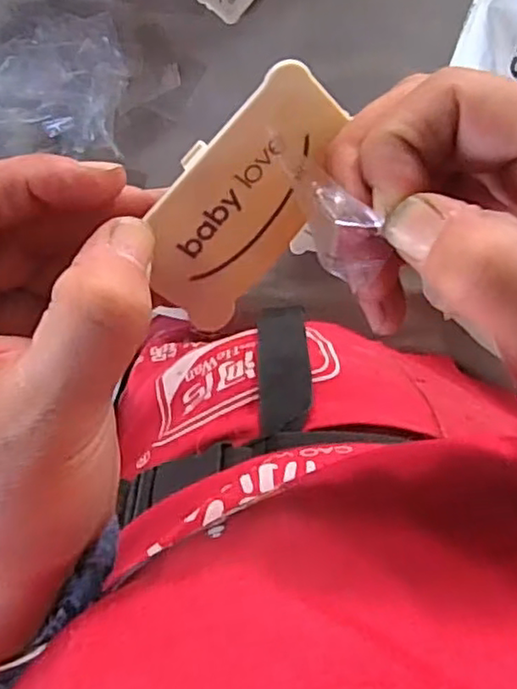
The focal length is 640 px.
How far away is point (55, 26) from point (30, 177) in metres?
0.433

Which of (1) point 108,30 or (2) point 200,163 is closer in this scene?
(2) point 200,163

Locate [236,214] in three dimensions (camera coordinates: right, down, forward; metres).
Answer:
(-0.006, -0.037, 0.178)

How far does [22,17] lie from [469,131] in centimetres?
49.3

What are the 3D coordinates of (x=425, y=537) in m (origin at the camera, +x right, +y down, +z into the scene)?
(0.046, 0.052, 0.189)

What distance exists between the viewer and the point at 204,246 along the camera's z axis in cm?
18.0

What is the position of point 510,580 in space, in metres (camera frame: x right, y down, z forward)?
(0.066, 0.060, 0.180)

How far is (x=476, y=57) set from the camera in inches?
16.44

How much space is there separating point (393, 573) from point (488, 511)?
45mm

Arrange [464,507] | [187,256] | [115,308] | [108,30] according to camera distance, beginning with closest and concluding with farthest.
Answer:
[115,308] → [187,256] → [464,507] → [108,30]

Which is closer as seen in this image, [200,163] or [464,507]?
[200,163]

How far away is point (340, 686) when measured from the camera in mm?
128

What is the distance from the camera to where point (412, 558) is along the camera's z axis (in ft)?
0.596

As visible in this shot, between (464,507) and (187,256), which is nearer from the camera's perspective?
(187,256)

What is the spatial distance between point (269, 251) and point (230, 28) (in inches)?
15.85

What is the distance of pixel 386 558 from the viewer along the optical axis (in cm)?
18.0

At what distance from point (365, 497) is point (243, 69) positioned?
1.372 feet

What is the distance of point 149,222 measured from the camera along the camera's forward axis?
0.555 ft

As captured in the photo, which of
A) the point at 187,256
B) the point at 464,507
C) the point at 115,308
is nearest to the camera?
the point at 115,308

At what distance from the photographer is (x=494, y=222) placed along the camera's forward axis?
0.140 m

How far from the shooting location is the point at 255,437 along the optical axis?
359mm

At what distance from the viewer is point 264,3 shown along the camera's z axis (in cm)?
50.2

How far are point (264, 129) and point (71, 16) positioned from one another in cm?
43.9
